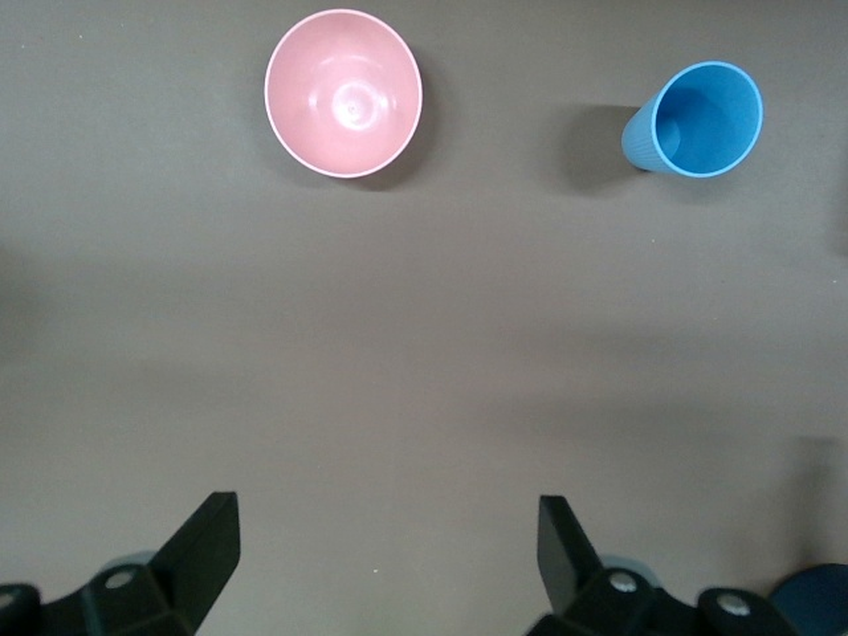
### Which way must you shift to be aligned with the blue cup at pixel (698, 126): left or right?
Right

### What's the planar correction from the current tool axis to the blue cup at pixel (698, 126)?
25.4 centimeters to the right / 19.6 centimeters up

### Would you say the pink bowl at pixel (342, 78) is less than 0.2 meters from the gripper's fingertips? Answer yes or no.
No

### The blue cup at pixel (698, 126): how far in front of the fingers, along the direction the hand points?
~30.8 centimeters

